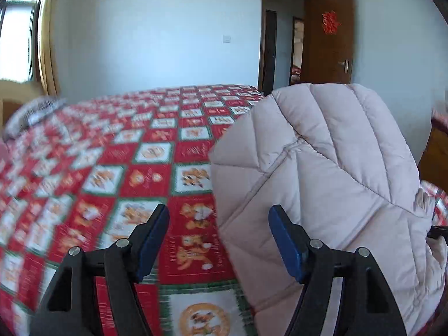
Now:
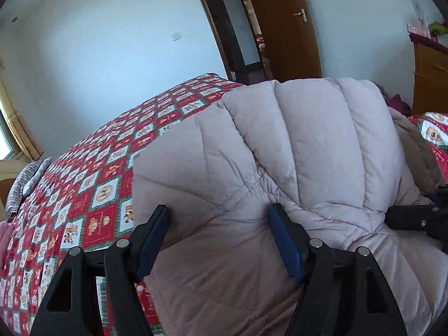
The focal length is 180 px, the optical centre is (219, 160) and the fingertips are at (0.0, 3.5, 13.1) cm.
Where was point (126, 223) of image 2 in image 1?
[184, 186]
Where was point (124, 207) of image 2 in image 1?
[181, 171]
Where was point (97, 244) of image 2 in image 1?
[143, 197]
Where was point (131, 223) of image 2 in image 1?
[191, 187]
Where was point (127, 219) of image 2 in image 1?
[186, 183]
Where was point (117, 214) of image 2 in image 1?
[172, 175]
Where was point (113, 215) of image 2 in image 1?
[167, 175]
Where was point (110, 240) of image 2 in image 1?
[164, 198]
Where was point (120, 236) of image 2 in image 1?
[177, 195]
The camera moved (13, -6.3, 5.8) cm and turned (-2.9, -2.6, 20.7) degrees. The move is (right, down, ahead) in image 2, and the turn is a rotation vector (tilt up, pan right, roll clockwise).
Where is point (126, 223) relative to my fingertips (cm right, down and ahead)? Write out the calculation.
Same point in image 1: (184, 186)
Lens distortion: too large to triangulate
Estimated depth ≈ 26.5 cm
Right of the camera ≈ -16.0 cm
Down from the camera ≈ 10.8 cm
Offset = (right, down, depth) − fingertips = (-16.0, 10.8, 26.5) − (0.0, 3.5, 13.1) = (-16.0, 7.3, 13.4) cm
Between the fingers? no
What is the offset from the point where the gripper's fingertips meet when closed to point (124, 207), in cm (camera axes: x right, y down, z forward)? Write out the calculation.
Same point in image 1: (181, 171)
Lens distortion: too large to triangulate
Estimated depth ≈ 29.9 cm
Right of the camera ≈ -18.0 cm
Down from the camera ≈ 8.9 cm
Offset = (right, down, depth) − fingertips = (-18.0, 8.9, 29.9) − (0.0, 3.5, 13.1) = (-18.0, 5.4, 16.8) cm
Between the fingers? no
